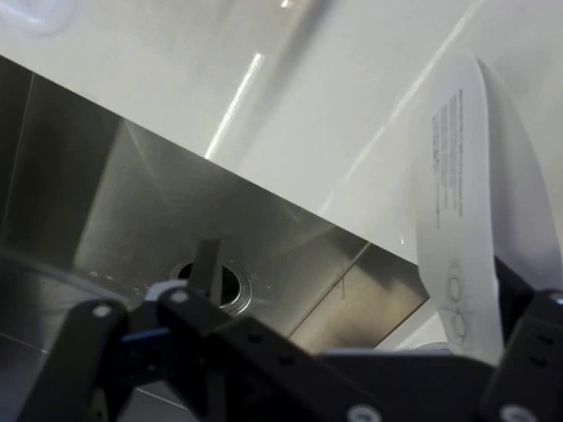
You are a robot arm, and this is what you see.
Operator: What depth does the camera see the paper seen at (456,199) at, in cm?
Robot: 16.1 cm
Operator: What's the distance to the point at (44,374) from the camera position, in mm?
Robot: 84 mm
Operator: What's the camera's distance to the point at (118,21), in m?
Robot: 0.243 m
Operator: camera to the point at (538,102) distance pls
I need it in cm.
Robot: 25.3 cm
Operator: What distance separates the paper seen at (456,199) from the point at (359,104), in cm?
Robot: 11.8 cm
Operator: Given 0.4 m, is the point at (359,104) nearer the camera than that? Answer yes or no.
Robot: yes
